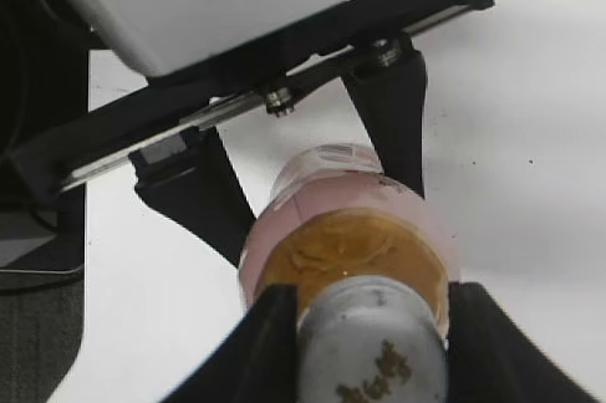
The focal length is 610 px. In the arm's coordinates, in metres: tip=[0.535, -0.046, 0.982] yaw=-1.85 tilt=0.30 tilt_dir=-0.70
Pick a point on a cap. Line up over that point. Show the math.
Cap: at (371, 350)
Spot straight below the gripper: (375, 331)
Error right in the image ≈ -0.003 m
Error up in the image ≈ 0.003 m
Image right, in the arm's axes = (cos(yaw), sin(yaw)) = (cos(-1.85), sin(-1.85)) = (-0.276, -0.961)
Image up, in the arm's axes = (-sin(yaw), cos(yaw)) = (0.961, -0.276)
Move = error right × image right + error up × image up = -0.003 × (-0.276, -0.961) + 0.003 × (0.961, -0.276) = (0.004, 0.002) m
Goal = tip + move = (0.535, -0.046) + (0.004, 0.002) = (0.539, -0.044) m
Distance to move = √(0.004² + 0.002²) = 0.004 m
Already lined up (within 0.02 m)? 0.004 < 0.02, so yes
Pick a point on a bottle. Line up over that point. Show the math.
Bottle: at (344, 233)
Spot straight below the gripper: (375, 331)
Error right in the image ≈ -0.004 m
Error up in the image ≈ 0.015 m
Image right, in the arm's axes = (cos(yaw), sin(yaw)) = (cos(-1.85), sin(-1.85)) = (-0.276, -0.961)
Image up, in the arm's axes = (-sin(yaw), cos(yaw)) = (0.961, -0.276)
Move = error right × image right + error up × image up = -0.004 × (-0.276, -0.961) + 0.015 × (0.961, -0.276) = (0.016, 0.000) m
Goal = tip + move = (0.535, -0.046) + (0.016, 0.000) = (0.551, -0.046) m
Distance to move = √(0.016² + 0.000²) = 0.016 m
Already lined up (within 0.02 m)? 0.016 < 0.02, so yes
